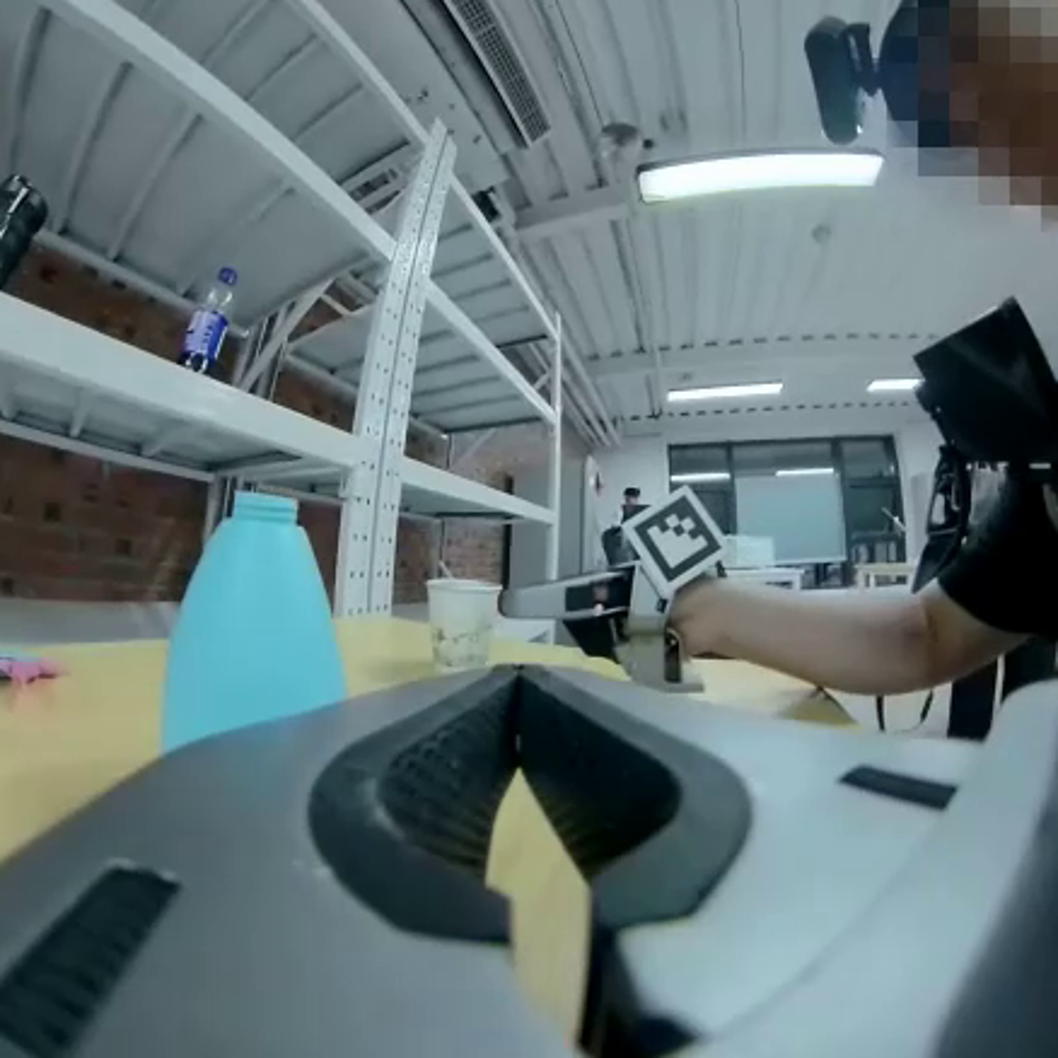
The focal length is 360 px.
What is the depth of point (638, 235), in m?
2.061
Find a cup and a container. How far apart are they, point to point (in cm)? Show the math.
Cup: pixel (464, 621), depth ≈ 32.7 cm
Container: pixel (252, 607), depth ≈ 10.4 cm
Gap in the image plane ≈ 9.4 cm
Depth gap = 32.7 − 10.4 = 22.3 cm
Distance = √(gap in the image plane² + depth gap²) = √(9.4² + 22.3²) = 24.2 cm
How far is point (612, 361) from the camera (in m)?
3.605
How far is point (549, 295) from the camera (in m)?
2.752
